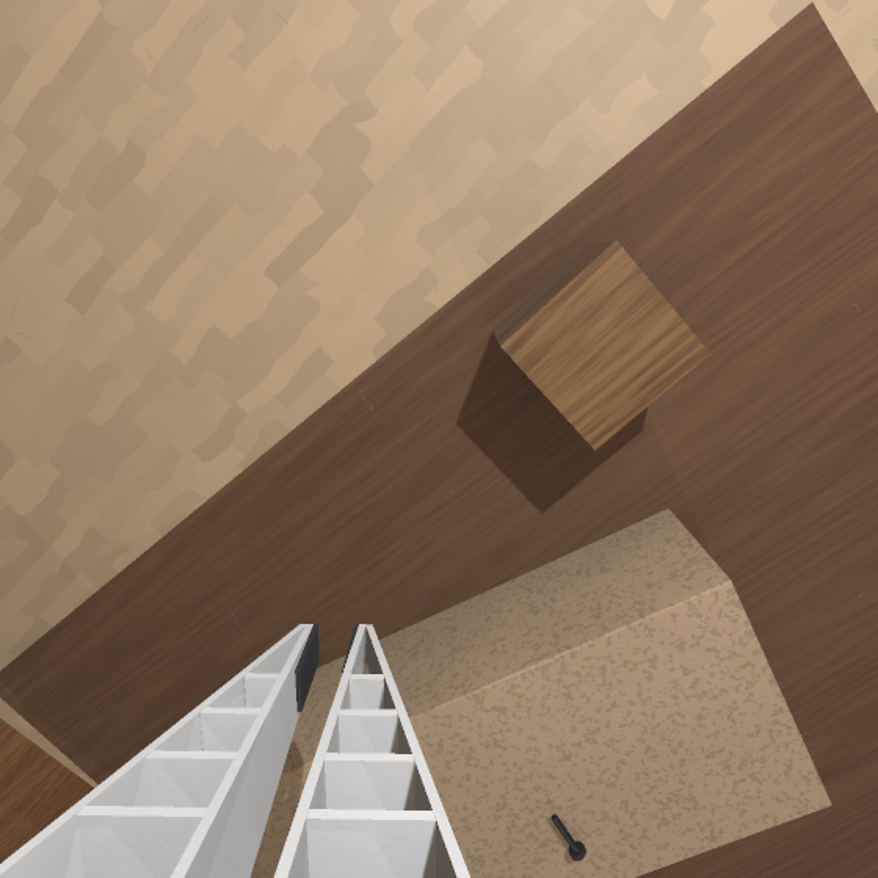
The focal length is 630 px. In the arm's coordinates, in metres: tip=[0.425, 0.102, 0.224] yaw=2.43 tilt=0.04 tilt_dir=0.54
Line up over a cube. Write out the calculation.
Cube: at (599, 341)
Going straight down, the gripper lands at: (395, 460)
Offset right in the image ≈ 0.083 m
Offset up in the image ≈ 0.065 m
Image right, in the arm's axes = (cos(yaw), sin(yaw)) = (cos(2.43), sin(2.43)) = (-0.757, 0.653)
Image up, in the arm's axes = (-sin(yaw), cos(yaw)) = (-0.653, -0.757)
Move = offset right × image right + offset up × image up = 0.083 × (-0.757, 0.653) + 0.065 × (-0.653, -0.757) = (-0.105, 0.005) m
Goal = tip + move = (0.425, 0.102) + (-0.105, 0.005) = (0.320, 0.107) m
Distance to move = √((-0.105)² + 0.005²) = 0.105 m
Already lined up (within 0.02 m)? 0.105 ≥ 0.02, so no
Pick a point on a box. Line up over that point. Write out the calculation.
Box: at (588, 715)
Going straight down, the gripper lands at: (395, 460)
Offset right in the image ≈ 0.085 m
Offset up in the image ≈ -0.084 m
Image right, in the arm's axes = (cos(yaw), sin(yaw)) = (cos(2.43), sin(2.43)) = (-0.757, 0.653)
Image up, in the arm's axes = (-sin(yaw), cos(yaw)) = (-0.653, -0.757)
Move = offset right × image right + offset up × image up = 0.085 × (-0.757, 0.653) + (-0.084) × (-0.653, -0.757) = (-0.009, 0.119) m
Goal = tip + move = (0.425, 0.102) + (-0.009, 0.119) = (0.416, 0.221) m
Distance to move = √((-0.009)² + 0.119²) = 0.119 m
Already lined up (within 0.02 m)? 0.119 ≥ 0.02, so no
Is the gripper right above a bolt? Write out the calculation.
Bolt: at (574, 845)
Going straight down, the gripper lands at: (395, 460)
Offset right in the image ≈ 0.081 m
Offset up in the image ≈ -0.145 m
Image right, in the arm's axes = (cos(yaw), sin(yaw)) = (cos(2.43), sin(2.43)) = (-0.757, 0.653)
Image up, in the arm's axes = (-sin(yaw), cos(yaw)) = (-0.653, -0.757)
Move = offset right × image right + offset up × image up = 0.081 × (-0.757, 0.653) + (-0.145) × (-0.653, -0.757) = (0.033, 0.163) m
Goal = tip + move = (0.425, 0.102) + (0.033, 0.163) = (0.458, 0.265) m
Distance to move = √(0.033² + 0.163²) = 0.166 m
Lined up (within 0.02 m)? 0.166 ≥ 0.02, so no
